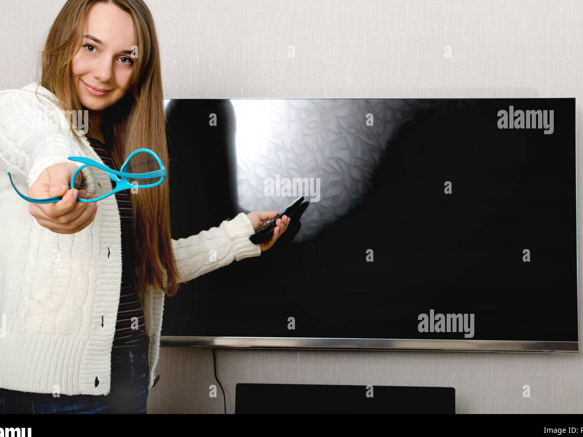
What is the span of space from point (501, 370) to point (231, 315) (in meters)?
0.90

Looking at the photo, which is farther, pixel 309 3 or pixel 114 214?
pixel 309 3

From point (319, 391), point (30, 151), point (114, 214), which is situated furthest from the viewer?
point (319, 391)

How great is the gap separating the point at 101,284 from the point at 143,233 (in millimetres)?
177

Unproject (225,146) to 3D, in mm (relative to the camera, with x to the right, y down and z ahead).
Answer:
(-213, -235, 1622)

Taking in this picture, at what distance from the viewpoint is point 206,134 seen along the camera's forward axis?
1.62m

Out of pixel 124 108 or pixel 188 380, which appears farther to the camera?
pixel 188 380

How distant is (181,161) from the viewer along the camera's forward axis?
163 cm

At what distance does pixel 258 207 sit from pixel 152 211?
0.55 m

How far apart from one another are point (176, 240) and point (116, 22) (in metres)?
0.58

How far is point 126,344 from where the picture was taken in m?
1.02

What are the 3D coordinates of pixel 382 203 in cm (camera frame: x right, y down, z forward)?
(29, -5, 160)

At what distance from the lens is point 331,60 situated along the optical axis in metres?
1.71

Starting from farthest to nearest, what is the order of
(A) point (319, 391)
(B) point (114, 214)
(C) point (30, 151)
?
(A) point (319, 391)
(B) point (114, 214)
(C) point (30, 151)

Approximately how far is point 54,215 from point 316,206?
1006 millimetres

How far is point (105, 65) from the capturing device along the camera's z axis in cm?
98

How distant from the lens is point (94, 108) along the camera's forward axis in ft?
3.33

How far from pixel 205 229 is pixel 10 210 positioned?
0.76m

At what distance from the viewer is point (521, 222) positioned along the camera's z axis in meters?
1.58

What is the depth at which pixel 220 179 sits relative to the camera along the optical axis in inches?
63.9

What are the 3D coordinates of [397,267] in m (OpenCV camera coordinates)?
(0.33, 0.15, 1.58)

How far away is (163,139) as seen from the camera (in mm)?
1112

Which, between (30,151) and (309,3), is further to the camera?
(309,3)
